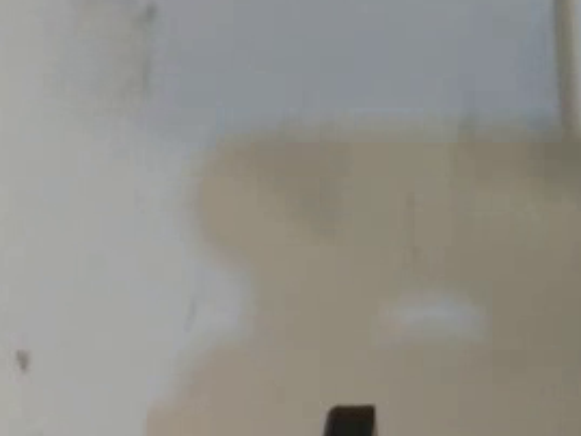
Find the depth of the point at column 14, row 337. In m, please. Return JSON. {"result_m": 0.288}
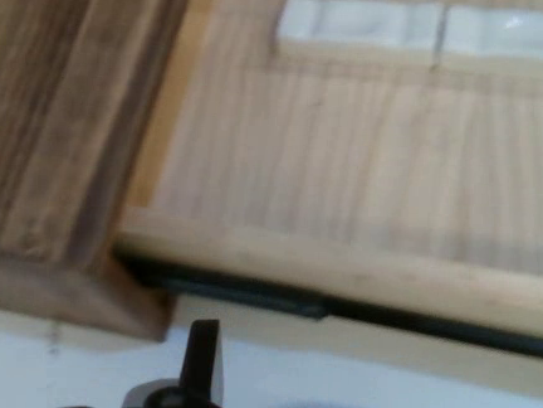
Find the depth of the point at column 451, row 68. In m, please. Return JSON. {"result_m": 0.499}
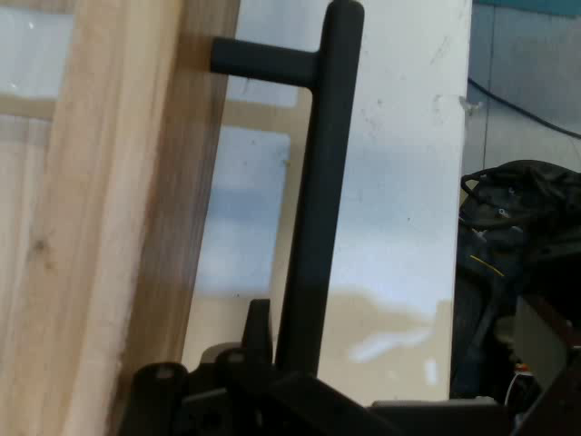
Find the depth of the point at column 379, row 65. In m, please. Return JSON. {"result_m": 0.279}
